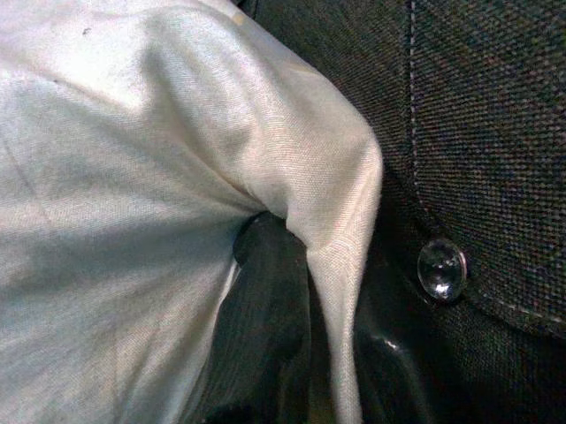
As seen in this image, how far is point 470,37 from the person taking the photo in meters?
0.063

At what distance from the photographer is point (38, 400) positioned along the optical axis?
7.1 cm

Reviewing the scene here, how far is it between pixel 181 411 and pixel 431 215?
0.066 m

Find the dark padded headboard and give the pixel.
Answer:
(495, 115)

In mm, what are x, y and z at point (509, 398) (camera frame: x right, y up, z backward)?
(44, -37, -70)

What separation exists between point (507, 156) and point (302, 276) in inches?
1.61

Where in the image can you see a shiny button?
[441, 268]

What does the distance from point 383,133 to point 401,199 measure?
0.048 feet

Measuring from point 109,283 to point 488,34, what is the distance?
0.083 meters

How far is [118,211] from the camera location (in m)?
0.072

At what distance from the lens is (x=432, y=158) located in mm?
70

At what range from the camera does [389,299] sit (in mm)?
60

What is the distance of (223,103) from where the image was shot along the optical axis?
0.075 m

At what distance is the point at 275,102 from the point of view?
0.073 meters

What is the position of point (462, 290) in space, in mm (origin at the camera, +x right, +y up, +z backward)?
(37, -17, -74)

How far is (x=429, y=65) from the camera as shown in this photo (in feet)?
0.230

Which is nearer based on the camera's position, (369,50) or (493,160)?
(493,160)
